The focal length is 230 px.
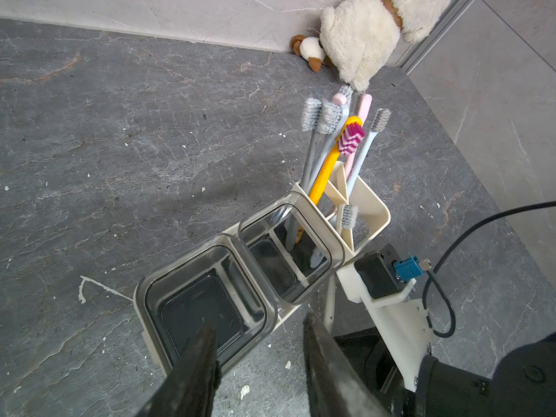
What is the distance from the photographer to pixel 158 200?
27.8 cm

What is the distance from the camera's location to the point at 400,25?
462 mm

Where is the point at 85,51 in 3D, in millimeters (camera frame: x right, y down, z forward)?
(-291, -222, 323)

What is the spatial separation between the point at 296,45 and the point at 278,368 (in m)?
0.561

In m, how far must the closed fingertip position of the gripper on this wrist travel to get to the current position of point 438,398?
0.151

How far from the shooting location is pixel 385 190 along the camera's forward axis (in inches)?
17.21

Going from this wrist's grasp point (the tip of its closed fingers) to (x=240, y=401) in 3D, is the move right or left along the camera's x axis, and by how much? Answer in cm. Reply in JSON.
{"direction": "left", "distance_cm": 3.1}

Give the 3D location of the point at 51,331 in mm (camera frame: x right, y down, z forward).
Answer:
(-204, 104, 199)

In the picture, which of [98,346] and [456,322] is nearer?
[98,346]

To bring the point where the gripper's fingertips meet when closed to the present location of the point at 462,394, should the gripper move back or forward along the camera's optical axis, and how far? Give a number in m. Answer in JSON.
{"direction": "forward", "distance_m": 0.065}

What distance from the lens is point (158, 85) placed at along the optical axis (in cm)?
34.7

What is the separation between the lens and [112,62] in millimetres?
334

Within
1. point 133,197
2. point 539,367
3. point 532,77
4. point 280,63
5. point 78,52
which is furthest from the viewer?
point 532,77

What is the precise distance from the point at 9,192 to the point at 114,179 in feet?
0.315

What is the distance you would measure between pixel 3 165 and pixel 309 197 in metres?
0.330

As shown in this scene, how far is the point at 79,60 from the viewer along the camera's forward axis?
12.35 inches

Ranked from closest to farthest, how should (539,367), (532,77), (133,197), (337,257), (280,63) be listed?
(539,367)
(337,257)
(133,197)
(280,63)
(532,77)

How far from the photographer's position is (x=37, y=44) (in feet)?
0.981

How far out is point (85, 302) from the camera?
0.706ft

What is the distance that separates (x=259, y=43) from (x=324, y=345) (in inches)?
22.63

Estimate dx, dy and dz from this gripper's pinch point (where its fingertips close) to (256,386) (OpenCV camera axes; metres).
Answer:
(-0.016, 0.123, 0.147)

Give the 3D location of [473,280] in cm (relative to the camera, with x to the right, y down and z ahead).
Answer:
(32.6, 11.3, 42.3)

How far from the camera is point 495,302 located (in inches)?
16.52

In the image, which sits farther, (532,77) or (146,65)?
(532,77)

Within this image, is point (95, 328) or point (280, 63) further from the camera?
point (280, 63)

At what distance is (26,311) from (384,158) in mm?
548

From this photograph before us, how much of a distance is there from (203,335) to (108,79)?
0.394 m
